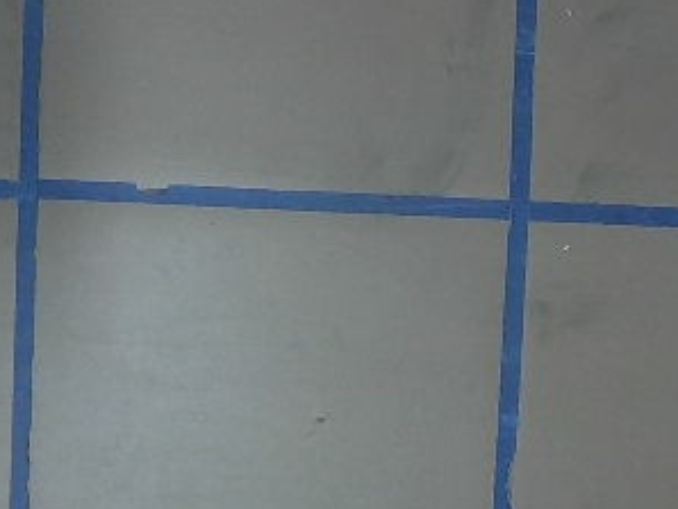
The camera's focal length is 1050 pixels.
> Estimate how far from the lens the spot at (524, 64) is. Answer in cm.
50.2 cm.
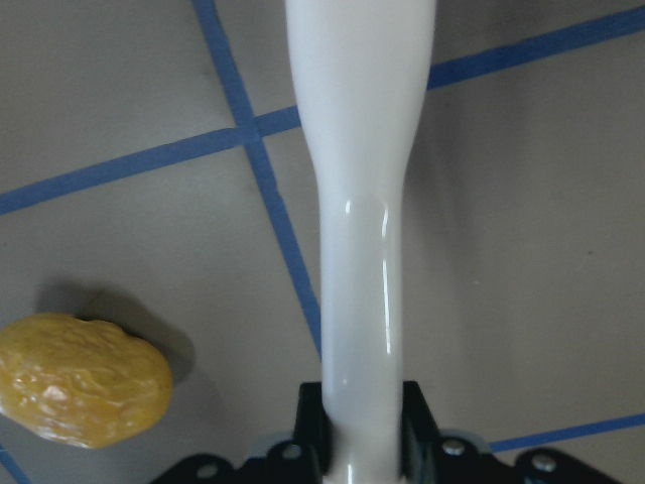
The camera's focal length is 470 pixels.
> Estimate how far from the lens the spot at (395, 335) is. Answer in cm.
13.1 cm.
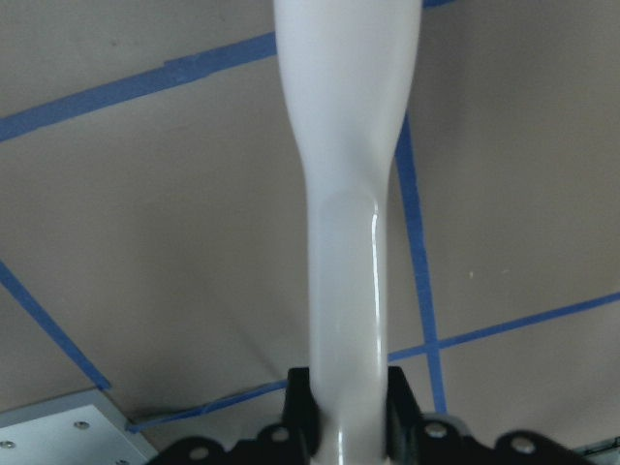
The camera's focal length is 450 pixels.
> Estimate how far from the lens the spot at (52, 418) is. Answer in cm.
31.0 cm.
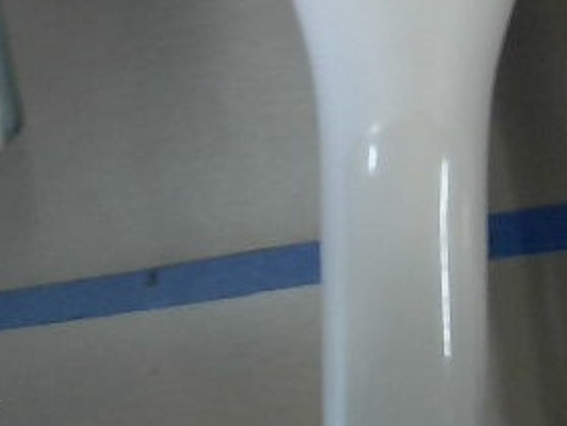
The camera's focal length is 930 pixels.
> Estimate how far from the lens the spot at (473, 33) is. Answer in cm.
12.5 cm.
